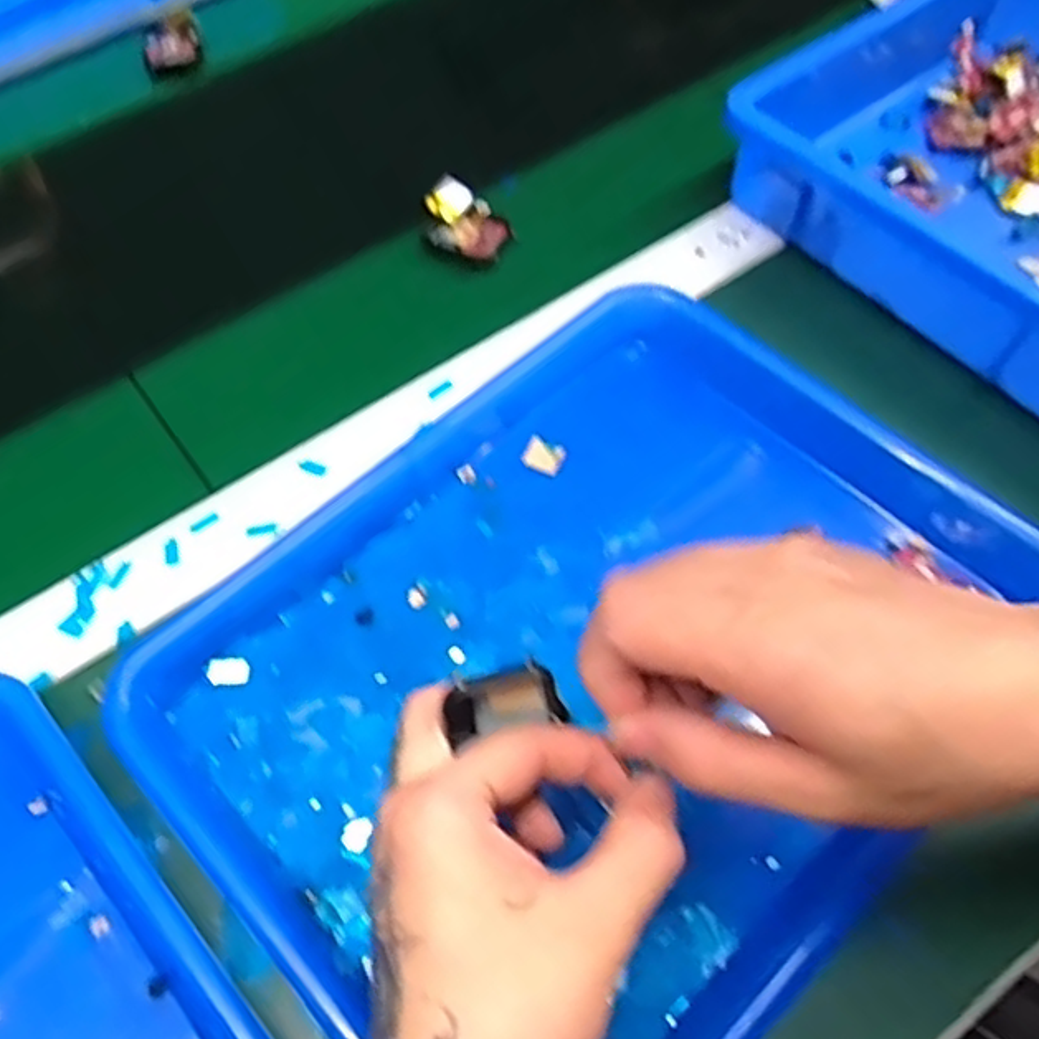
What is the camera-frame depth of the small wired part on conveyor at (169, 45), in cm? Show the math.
Edges: (174, 13), (174, 77)
Physical span across the line of sight ≈ 4.4 cm
Apparent span = 77 - 13 = 64 px
Focal length ≈ 920 px
Distance = focal length * physical span / apparent span = 920 * 4.4 / 64 = 63.3 cm
